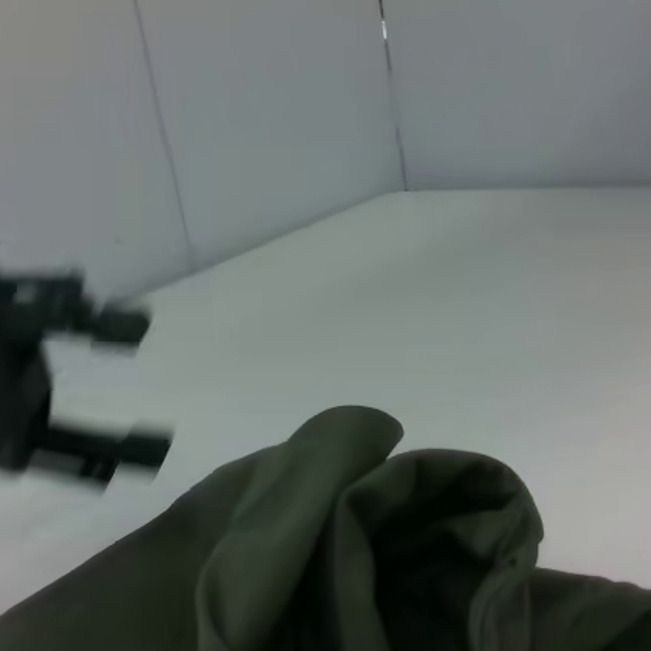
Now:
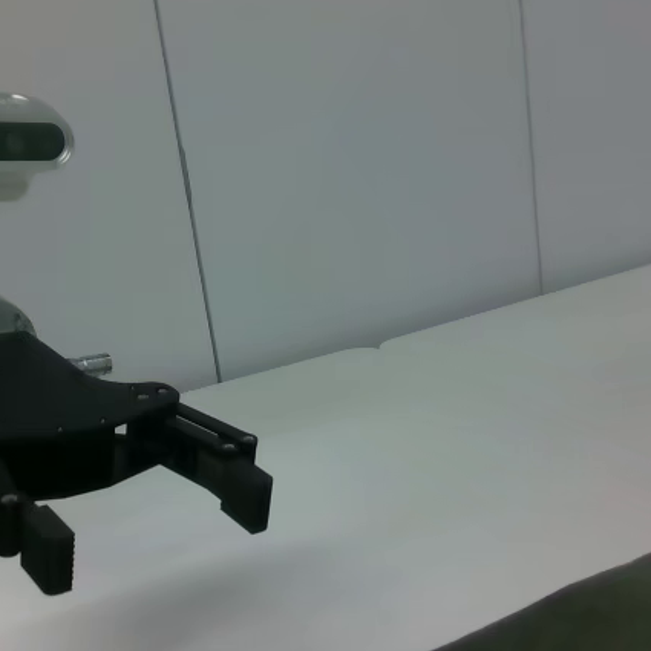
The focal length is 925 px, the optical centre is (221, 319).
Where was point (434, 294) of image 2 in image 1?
[99, 284]
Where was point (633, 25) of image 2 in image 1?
[237, 32]
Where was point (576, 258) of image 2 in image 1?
[219, 238]
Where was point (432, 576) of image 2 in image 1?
[91, 517]
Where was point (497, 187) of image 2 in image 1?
[142, 182]
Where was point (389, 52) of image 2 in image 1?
[24, 64]
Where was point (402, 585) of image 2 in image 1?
[65, 530]
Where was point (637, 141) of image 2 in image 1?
[255, 133]
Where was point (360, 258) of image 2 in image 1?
[25, 257]
